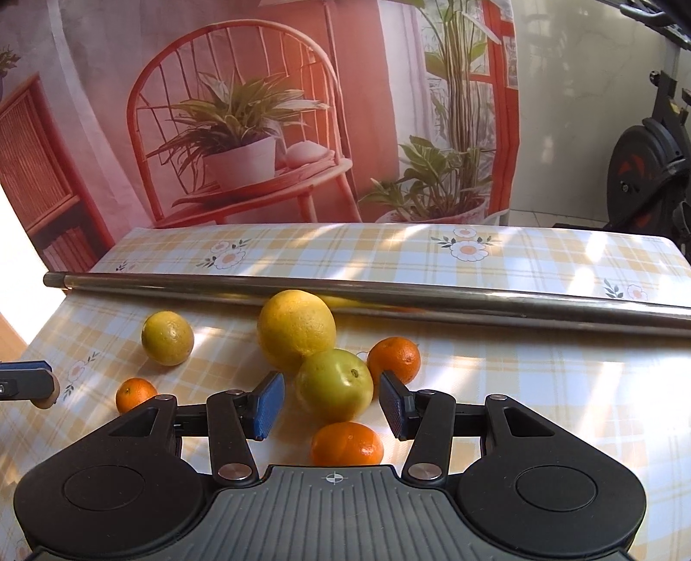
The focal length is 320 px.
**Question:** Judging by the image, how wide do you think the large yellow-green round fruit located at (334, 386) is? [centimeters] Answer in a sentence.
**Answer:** The span of the large yellow-green round fruit located at (334, 386) from edge to edge is 4.6 cm.

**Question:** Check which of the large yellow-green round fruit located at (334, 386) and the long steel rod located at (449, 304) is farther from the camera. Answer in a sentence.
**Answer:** Between the large yellow-green round fruit located at (334, 386) and the long steel rod located at (449, 304), the object deeper in the scene is the long steel rod.

